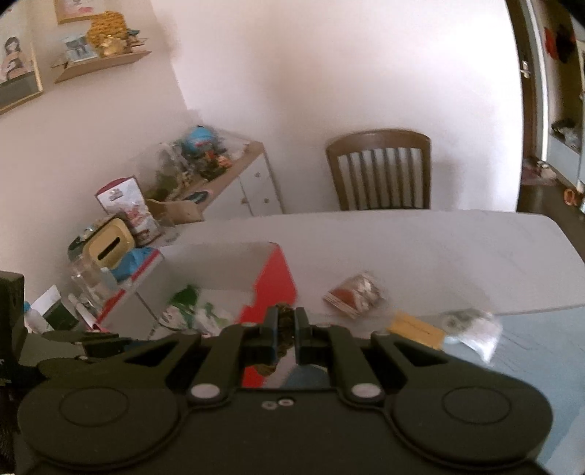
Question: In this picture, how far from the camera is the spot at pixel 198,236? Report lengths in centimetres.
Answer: 73.8 cm

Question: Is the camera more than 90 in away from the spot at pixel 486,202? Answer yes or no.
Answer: No

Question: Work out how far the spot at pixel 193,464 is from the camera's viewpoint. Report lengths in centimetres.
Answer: 3.4 cm

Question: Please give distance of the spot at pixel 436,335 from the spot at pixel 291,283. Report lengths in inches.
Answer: 9.3 in

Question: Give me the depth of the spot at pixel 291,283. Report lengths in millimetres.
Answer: 432 mm

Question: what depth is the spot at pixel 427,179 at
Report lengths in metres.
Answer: 1.015 m

